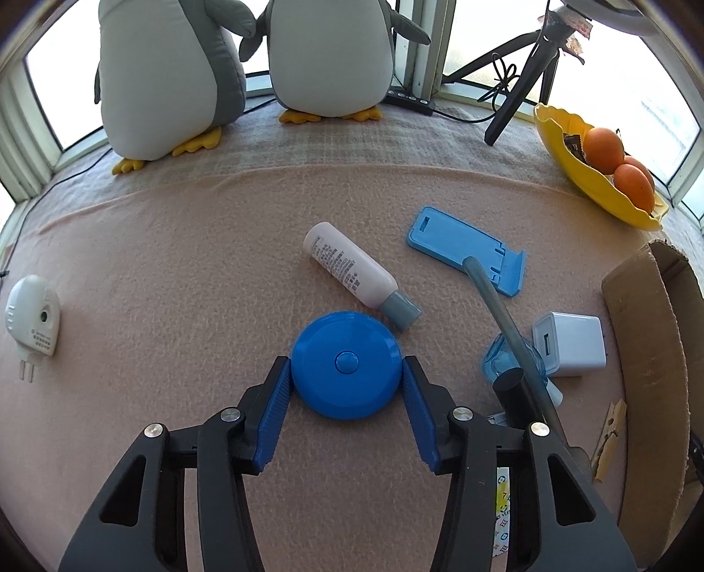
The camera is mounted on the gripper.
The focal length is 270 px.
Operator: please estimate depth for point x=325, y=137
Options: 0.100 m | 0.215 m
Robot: 0.215 m
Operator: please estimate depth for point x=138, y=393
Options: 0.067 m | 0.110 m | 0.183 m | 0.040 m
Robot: 0.110 m
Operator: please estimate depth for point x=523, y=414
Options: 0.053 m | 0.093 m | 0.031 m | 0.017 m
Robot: 0.093 m
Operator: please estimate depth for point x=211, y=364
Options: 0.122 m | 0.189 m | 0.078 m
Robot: 0.122 m
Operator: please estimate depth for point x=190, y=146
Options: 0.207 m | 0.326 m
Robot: 0.207 m
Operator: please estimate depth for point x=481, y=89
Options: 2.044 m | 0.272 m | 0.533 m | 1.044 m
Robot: 0.272 m
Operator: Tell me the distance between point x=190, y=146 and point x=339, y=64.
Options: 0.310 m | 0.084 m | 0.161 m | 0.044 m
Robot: 0.161 m
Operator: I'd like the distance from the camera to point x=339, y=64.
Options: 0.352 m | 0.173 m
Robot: 0.173 m
